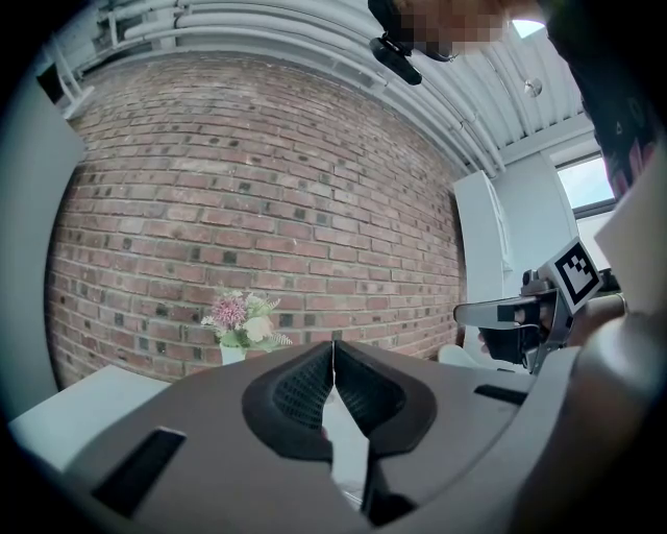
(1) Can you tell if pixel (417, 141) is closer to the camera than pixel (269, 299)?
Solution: no
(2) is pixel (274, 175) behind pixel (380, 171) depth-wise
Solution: no
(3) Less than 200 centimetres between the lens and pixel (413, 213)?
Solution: yes
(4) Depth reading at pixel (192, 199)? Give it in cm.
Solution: 38.3 centimetres
